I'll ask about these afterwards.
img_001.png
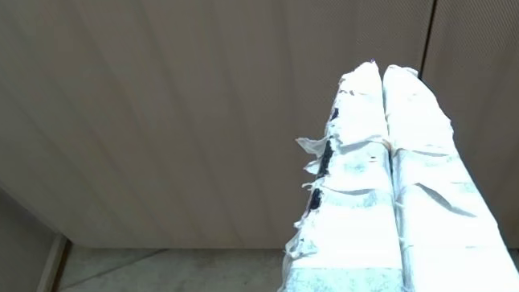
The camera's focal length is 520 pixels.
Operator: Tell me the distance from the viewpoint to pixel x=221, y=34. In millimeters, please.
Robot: 357 millimeters.
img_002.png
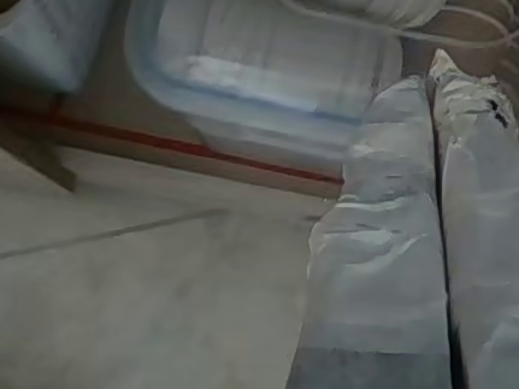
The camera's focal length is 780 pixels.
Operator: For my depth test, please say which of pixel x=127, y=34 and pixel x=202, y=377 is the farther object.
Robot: Pixel x=202, y=377.
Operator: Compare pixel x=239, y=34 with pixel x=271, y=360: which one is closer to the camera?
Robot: Pixel x=239, y=34.
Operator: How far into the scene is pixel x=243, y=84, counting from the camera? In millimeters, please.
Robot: 455 millimeters.
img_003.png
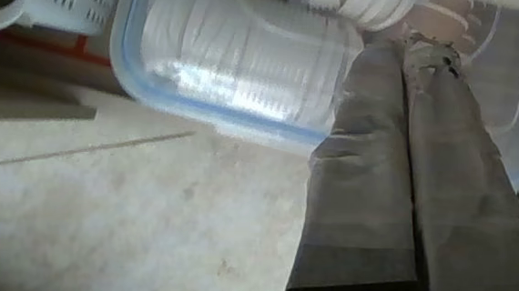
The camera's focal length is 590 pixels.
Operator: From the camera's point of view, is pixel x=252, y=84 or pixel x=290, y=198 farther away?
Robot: Pixel x=290, y=198.
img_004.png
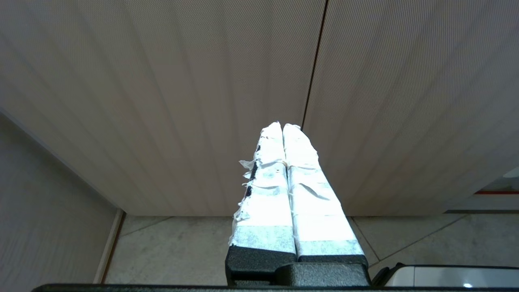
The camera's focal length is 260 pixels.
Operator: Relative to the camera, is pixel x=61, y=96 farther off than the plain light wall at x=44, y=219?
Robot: No.
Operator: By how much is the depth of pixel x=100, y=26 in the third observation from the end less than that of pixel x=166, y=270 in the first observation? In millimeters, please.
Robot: 131 millimeters.
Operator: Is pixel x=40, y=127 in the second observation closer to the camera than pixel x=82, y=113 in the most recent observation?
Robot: No.
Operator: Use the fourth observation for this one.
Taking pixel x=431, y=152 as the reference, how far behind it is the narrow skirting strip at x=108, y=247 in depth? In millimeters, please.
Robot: 236 millimeters.
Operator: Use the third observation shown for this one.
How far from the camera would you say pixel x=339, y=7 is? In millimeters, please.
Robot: 397 millimeters.
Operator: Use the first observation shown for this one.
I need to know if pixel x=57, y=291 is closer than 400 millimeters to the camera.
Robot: No.
